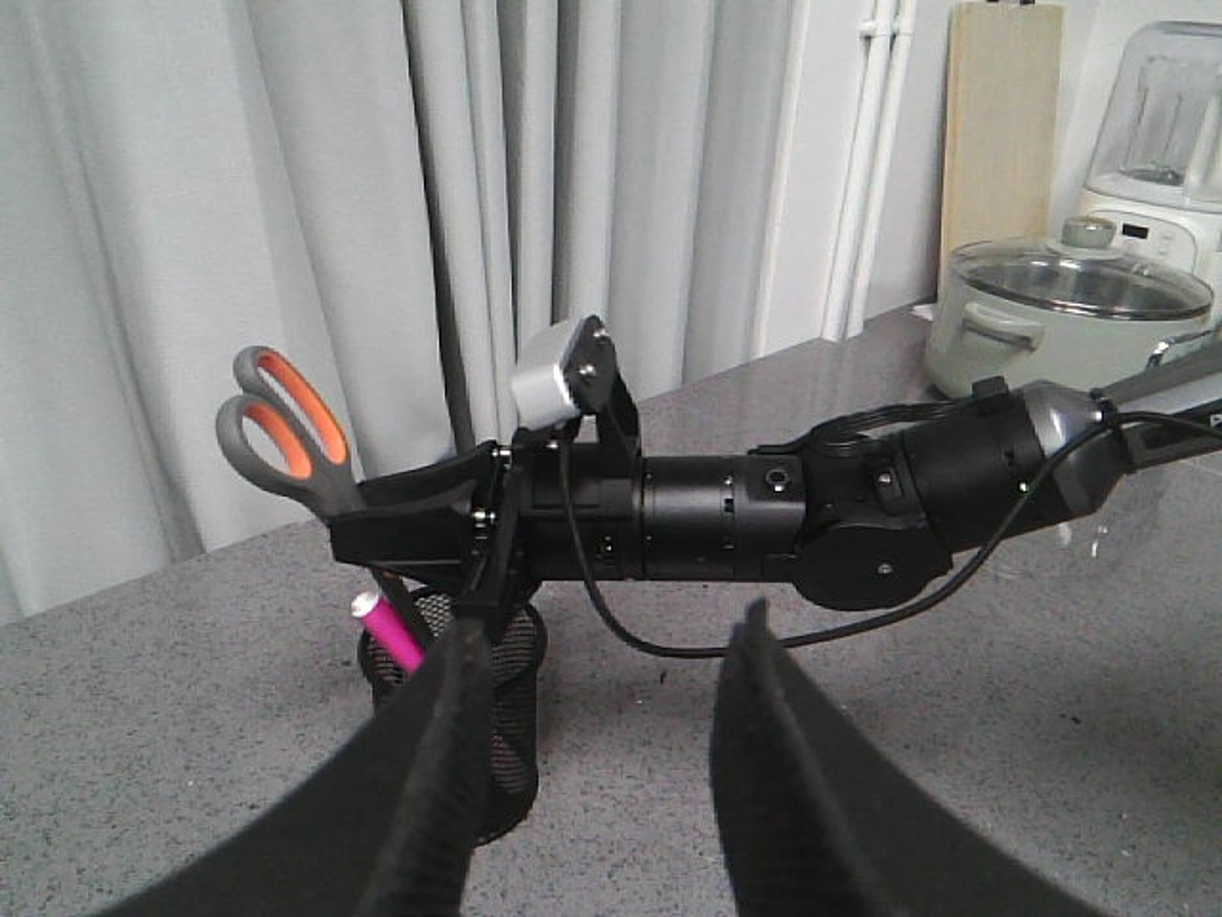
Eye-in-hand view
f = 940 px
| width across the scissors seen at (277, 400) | 70 mm. |
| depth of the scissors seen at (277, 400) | 383 mm. |
